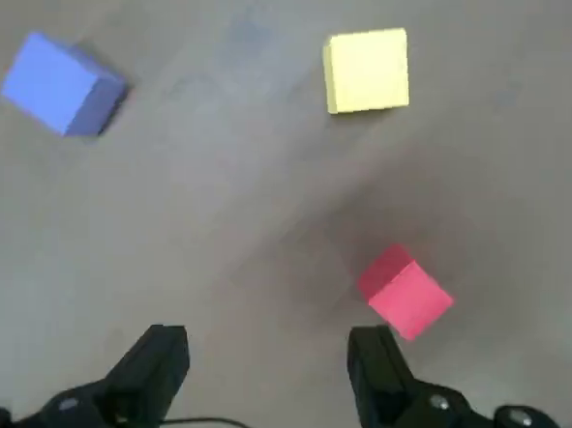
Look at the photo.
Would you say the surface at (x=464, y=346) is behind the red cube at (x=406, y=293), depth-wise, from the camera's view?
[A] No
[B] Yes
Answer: B
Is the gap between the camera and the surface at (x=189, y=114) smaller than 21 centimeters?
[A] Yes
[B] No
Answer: B
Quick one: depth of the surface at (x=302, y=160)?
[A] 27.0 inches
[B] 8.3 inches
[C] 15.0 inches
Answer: C
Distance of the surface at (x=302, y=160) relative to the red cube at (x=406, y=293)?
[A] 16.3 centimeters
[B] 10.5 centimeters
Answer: A
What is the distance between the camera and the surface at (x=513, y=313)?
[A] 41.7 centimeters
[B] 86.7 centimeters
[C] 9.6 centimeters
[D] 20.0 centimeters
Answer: A
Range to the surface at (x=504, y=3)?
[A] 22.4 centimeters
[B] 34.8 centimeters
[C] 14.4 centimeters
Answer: B
